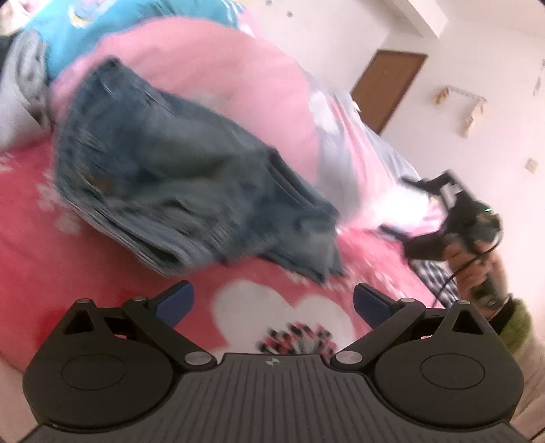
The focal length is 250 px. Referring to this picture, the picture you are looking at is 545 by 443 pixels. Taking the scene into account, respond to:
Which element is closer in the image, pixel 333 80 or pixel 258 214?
pixel 258 214

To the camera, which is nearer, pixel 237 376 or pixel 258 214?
pixel 237 376

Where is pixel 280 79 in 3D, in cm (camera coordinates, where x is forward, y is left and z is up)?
(41.4, -1.0, 26.7)

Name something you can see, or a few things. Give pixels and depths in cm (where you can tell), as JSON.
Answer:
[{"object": "bed", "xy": [51, 218]}, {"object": "pink blanket", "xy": [218, 78], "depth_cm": 33.1}, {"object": "jeans", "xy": [177, 191]}]

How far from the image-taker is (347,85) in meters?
2.490

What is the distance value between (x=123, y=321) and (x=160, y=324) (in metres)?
0.019

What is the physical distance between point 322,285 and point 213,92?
32.9 centimetres

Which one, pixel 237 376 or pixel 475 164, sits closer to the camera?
pixel 237 376

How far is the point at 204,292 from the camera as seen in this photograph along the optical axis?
236 millimetres

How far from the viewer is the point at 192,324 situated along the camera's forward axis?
0.645ft

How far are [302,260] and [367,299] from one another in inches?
8.96

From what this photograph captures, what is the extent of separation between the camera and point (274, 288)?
0.996 ft

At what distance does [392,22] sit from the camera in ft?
6.844

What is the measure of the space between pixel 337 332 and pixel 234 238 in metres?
0.171

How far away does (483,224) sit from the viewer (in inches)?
10.31

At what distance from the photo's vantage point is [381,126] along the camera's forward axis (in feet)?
6.799

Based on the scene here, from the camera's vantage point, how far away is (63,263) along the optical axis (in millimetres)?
159

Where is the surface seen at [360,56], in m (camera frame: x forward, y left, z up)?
(2.301, -0.969, 1.916)
